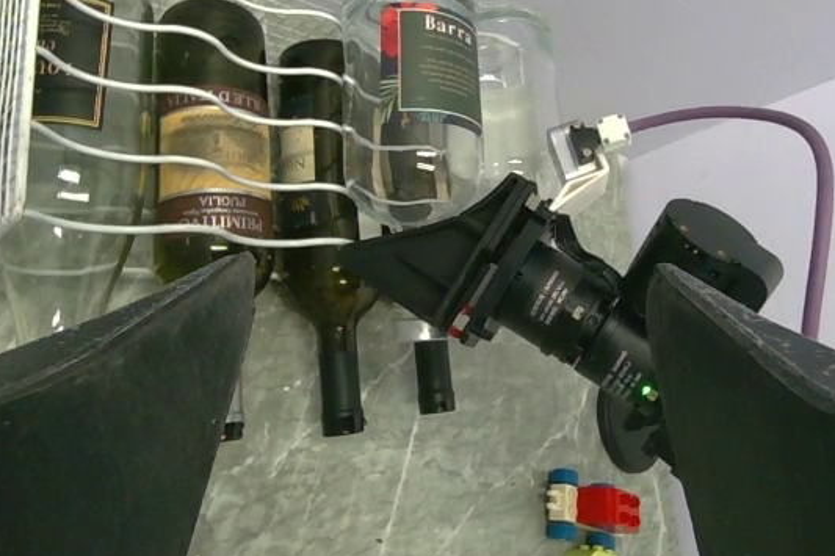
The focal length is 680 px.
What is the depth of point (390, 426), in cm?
55.2
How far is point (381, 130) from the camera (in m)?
0.42
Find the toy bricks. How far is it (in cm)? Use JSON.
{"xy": [594, 509], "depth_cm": 63.4}
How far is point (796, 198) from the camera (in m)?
0.83
